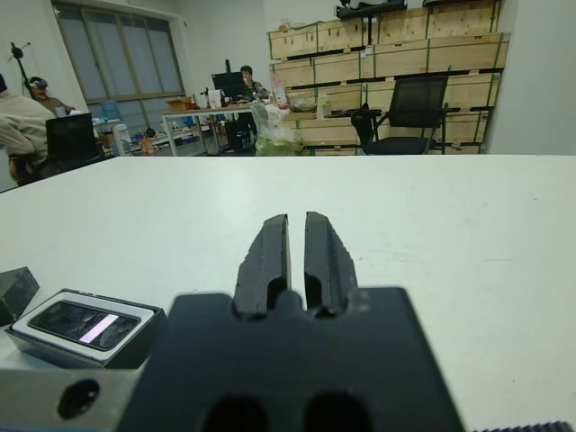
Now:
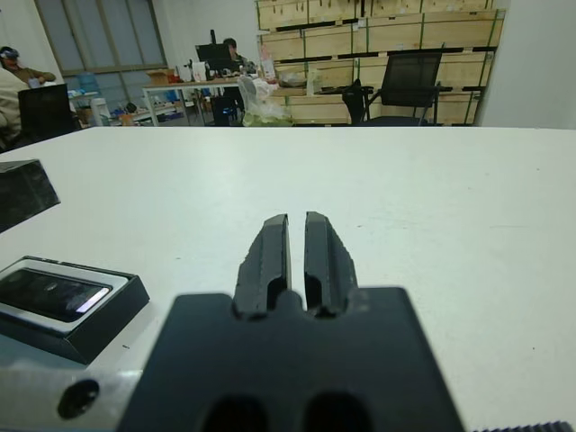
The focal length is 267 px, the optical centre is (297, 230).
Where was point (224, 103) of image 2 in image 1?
[238, 127]
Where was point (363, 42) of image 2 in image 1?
[370, 68]
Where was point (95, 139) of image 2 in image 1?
[118, 169]
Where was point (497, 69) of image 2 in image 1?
[504, 90]
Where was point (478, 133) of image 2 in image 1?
[480, 161]
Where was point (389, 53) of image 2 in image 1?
[396, 77]
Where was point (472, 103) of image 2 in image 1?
[480, 123]
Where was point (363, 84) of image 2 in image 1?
[371, 107]
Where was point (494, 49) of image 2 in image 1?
[500, 70]
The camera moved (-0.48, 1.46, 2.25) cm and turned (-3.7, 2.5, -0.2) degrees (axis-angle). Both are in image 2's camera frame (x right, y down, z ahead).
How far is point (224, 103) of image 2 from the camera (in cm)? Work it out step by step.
Match in image 1: (238, 127)
Lens distortion: small
Corrected for the turn = (238, 127) rotated by (3.7, -2.5, 0.2) degrees = (224, 105)
Disparity in y = 105 - 103 = 2 px, too small to triangulate
Depth by eye ≈ 330.7 cm
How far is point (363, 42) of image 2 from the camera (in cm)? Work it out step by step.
Match in image 1: (370, 68)
Lens distortion: small
Corrected for the turn = (370, 68) rotated by (3.7, -2.5, 0.2) degrees = (361, 46)
Disparity in y = 46 - 42 = 4 px, too small to triangulate
Depth by eye ≈ 224.4 cm
